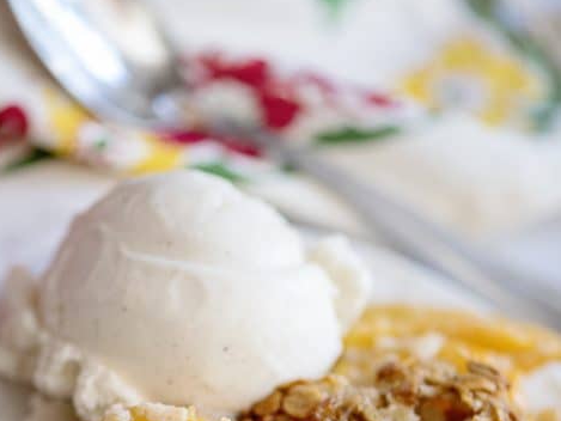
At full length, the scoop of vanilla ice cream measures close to 75 millimeters.
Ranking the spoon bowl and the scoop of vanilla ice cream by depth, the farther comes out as the spoon bowl.
